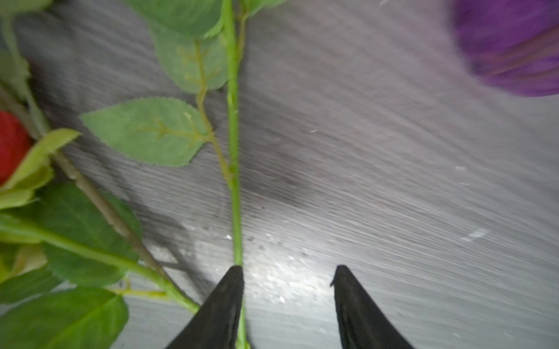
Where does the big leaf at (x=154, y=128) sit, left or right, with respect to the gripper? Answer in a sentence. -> The answer is left.
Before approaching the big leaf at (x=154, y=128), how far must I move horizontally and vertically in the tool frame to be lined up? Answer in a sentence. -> The gripper should go 6.6 centimeters to the left and 6.0 centimeters up.
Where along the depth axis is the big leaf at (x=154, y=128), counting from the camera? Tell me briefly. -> Roughly 9.8 centimeters.
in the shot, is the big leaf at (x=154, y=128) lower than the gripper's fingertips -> No.
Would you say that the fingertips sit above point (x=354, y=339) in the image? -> Yes.
